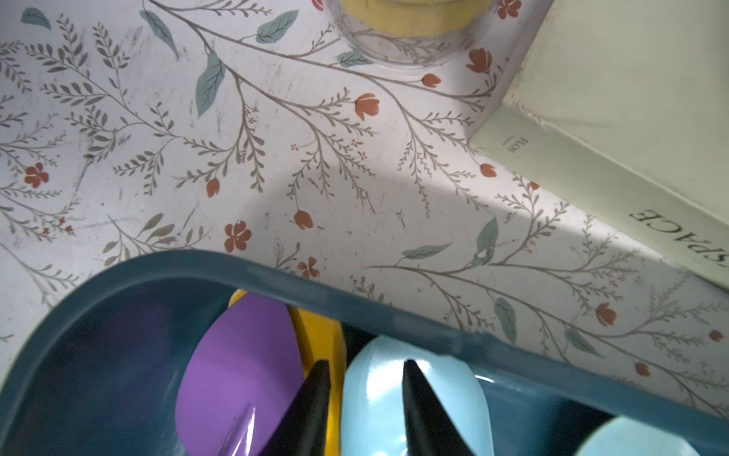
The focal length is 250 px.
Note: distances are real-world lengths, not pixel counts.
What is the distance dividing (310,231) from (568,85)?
0.14 m

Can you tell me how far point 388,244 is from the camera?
14.6 cm

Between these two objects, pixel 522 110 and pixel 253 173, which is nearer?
pixel 522 110

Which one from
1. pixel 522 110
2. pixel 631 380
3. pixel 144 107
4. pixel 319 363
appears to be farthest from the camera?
pixel 144 107

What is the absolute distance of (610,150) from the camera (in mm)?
109

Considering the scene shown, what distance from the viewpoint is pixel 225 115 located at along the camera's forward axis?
15.6 centimetres

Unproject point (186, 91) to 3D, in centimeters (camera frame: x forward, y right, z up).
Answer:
(15.8, -11.0, 7.9)

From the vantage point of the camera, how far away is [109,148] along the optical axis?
0.15 m

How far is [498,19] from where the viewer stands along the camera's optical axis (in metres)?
0.16

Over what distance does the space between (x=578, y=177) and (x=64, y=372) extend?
0.713 ft

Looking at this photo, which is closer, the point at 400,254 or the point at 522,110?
the point at 522,110

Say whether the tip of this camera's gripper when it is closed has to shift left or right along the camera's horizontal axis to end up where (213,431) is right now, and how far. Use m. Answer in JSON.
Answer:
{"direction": "left", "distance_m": 0.068}

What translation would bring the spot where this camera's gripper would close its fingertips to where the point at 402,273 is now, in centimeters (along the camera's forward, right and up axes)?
(4.9, 2.1, 2.6)

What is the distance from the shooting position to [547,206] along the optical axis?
147 millimetres

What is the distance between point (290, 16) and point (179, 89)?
82 mm

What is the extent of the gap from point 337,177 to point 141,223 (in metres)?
0.12

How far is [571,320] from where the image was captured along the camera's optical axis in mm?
140

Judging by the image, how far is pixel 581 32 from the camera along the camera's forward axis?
11.3cm

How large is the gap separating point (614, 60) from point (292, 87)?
0.530 ft

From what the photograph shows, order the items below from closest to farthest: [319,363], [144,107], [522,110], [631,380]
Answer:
[319,363] → [522,110] → [631,380] → [144,107]

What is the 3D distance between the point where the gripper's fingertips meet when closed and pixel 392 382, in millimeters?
29

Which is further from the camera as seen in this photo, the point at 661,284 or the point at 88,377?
the point at 661,284

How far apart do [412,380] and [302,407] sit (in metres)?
0.03

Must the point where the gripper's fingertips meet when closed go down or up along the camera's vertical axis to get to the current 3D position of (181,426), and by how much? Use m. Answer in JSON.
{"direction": "down", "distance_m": 0.035}

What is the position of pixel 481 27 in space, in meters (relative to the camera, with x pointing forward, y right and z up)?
(0.156, 0.072, 0.114)

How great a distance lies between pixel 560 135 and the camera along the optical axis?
0.11 m

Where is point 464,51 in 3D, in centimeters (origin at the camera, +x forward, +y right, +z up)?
(15.6, 6.1, 10.1)
